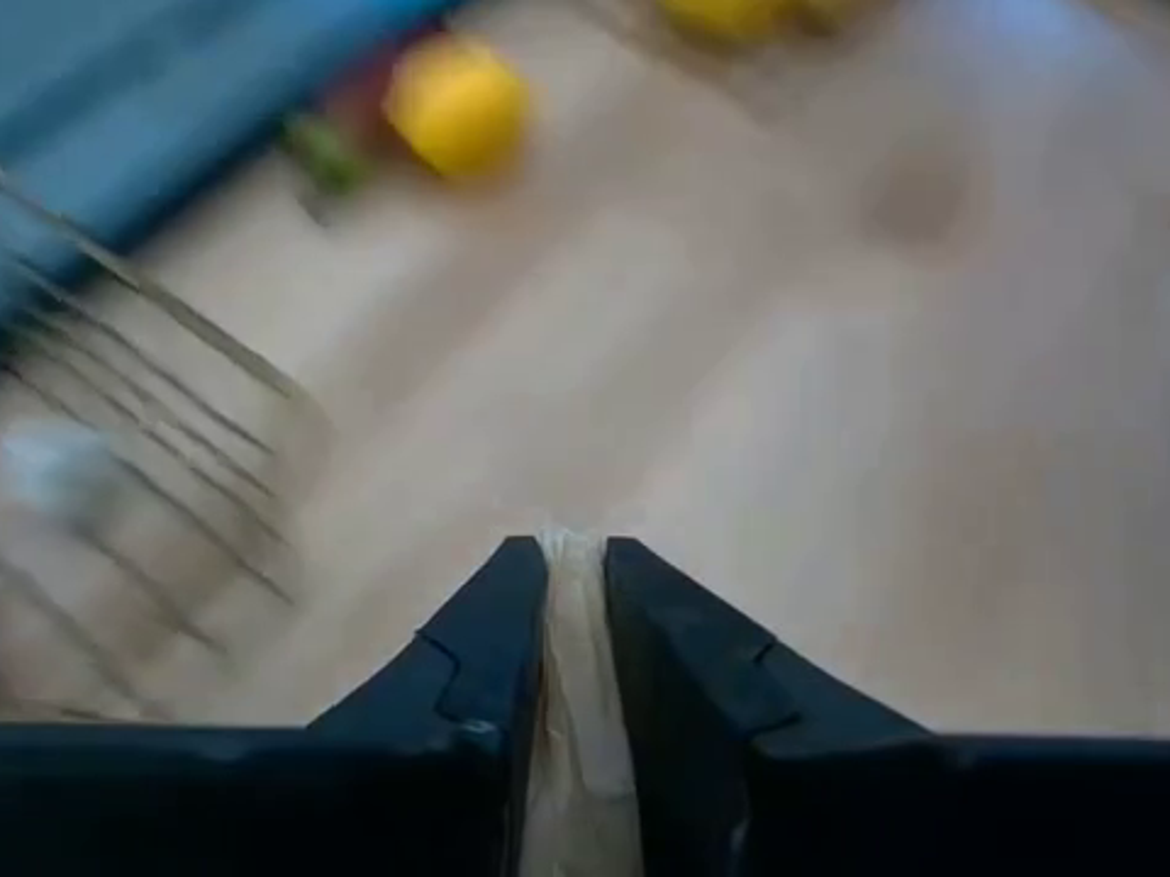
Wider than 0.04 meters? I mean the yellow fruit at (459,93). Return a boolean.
true

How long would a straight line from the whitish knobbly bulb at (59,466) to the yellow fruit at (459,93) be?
Just about 0.233 meters.

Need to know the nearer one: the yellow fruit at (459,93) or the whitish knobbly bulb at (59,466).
The whitish knobbly bulb.

